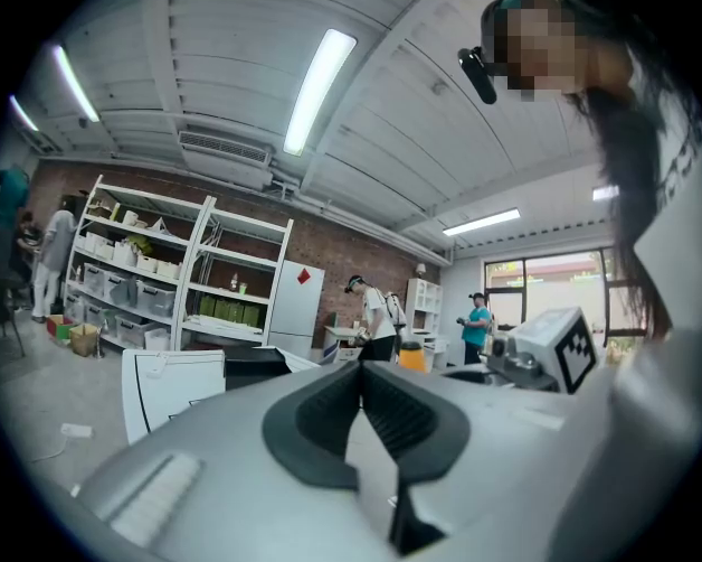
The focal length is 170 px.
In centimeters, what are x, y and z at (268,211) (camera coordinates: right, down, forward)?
(-132.7, -112.1, 246.2)

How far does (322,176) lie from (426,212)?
1.823 m

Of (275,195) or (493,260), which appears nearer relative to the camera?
(275,195)

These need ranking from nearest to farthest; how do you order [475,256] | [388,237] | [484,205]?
[484,205]
[388,237]
[475,256]

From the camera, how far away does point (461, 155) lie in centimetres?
145.5

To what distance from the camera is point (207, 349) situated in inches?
64.89

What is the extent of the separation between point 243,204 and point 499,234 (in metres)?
4.824

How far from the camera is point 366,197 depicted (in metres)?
2.679

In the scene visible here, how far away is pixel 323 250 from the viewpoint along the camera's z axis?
2.859 meters

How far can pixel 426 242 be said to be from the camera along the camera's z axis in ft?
12.930

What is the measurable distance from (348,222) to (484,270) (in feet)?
11.445

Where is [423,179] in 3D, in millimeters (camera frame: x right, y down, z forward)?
(994, -1413, 2024)

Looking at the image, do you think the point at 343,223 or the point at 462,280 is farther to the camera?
the point at 462,280

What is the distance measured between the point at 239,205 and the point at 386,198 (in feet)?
7.754

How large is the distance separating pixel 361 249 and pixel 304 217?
120.1cm

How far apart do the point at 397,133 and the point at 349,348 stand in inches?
107.69

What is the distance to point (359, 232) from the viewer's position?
320.7cm

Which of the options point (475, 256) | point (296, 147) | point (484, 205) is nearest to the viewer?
point (296, 147)

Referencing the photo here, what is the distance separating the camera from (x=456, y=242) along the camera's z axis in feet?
11.815

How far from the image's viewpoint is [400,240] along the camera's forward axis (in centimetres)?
317.7

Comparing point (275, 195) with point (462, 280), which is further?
point (462, 280)

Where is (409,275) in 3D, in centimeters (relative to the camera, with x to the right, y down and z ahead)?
(136.2, -11.6, 378.0)

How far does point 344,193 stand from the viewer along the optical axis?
8.696ft
